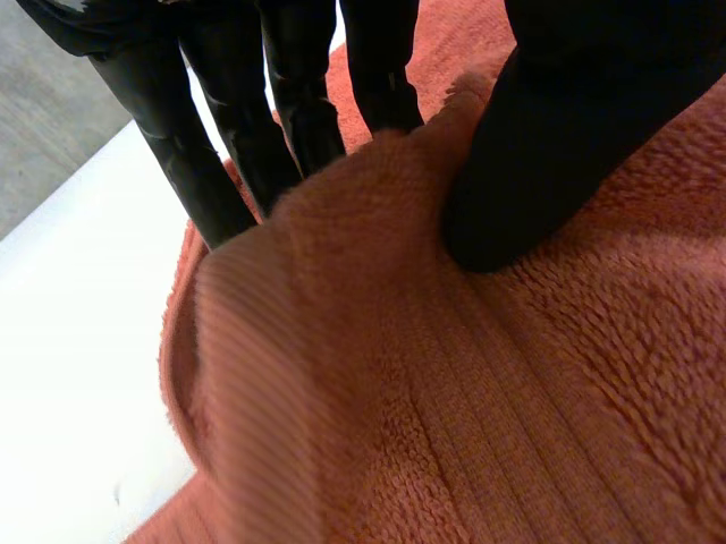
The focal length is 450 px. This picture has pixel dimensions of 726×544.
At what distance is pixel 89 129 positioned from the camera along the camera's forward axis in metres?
0.568

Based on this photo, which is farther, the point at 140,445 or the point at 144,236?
the point at 144,236

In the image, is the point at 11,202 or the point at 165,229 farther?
the point at 11,202

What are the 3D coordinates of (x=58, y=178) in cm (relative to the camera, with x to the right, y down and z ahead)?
(-38.4, -12.3, 55.5)

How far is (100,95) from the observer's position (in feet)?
1.864

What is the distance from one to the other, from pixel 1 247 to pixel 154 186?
7.90 inches

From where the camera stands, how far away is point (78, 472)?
0.899 feet

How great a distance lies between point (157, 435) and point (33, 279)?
0.854ft

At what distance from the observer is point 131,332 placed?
0.339 meters

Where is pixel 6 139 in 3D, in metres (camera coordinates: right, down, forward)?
(-0.416, -0.158, 0.513)

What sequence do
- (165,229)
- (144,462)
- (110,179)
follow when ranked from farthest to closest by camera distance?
(110,179) > (165,229) > (144,462)

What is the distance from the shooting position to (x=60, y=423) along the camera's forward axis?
0.984 ft

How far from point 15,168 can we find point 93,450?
418 mm

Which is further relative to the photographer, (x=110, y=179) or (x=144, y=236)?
(x=110, y=179)

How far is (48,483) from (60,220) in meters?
0.315

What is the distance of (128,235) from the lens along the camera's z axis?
0.420 meters

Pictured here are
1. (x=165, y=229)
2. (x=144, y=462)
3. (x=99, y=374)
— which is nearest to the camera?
(x=144, y=462)

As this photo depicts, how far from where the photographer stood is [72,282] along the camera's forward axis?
0.401m

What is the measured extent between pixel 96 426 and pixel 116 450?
0.088ft

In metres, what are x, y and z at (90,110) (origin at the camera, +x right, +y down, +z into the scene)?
(-0.350, -0.212, 0.564)

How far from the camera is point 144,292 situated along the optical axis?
1.188ft

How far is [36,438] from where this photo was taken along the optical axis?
296 millimetres

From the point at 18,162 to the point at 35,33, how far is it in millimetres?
150
